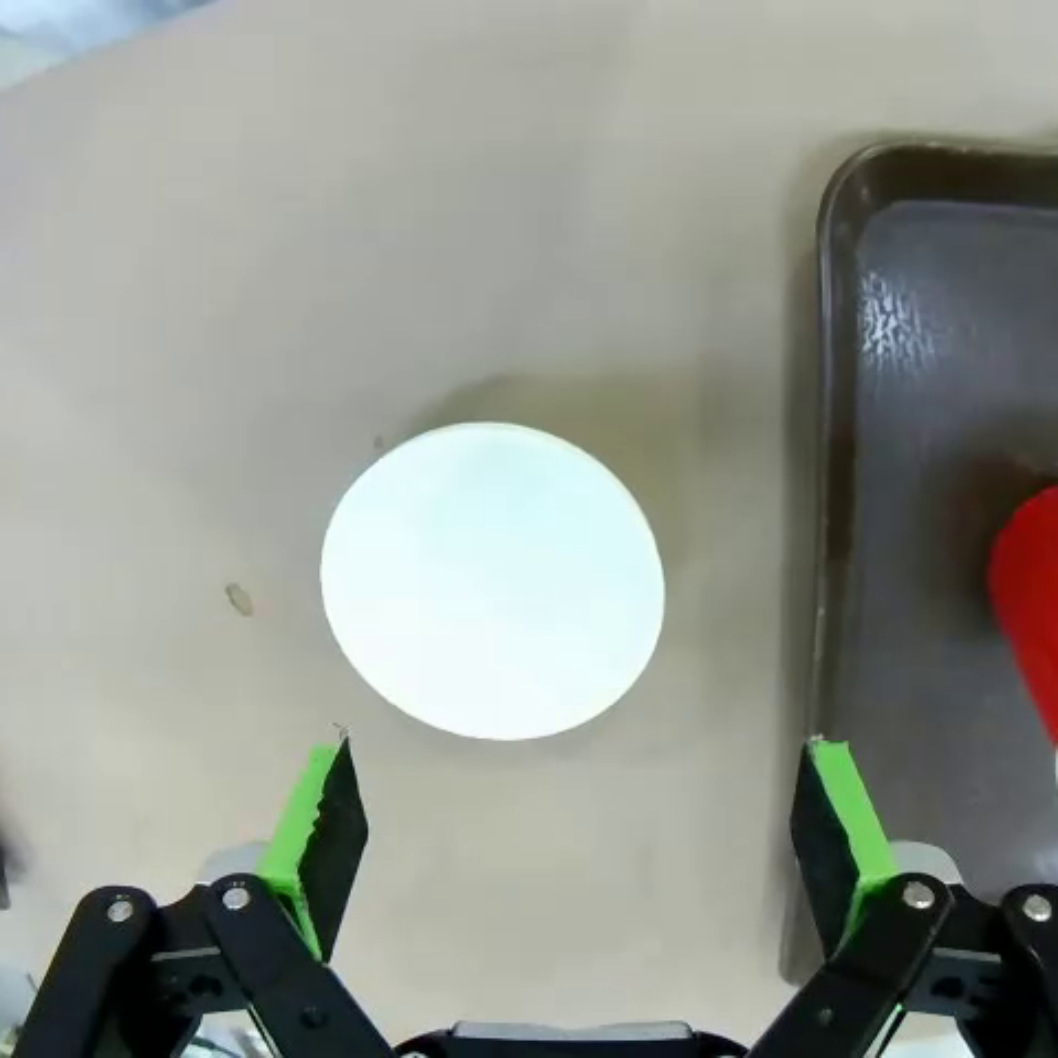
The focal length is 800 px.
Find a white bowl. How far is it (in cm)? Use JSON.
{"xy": [494, 571], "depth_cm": 25.4}
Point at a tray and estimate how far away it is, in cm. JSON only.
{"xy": [1008, 320], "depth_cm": 24.4}
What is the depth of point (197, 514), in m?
0.31
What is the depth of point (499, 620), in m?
0.26
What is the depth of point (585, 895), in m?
0.38
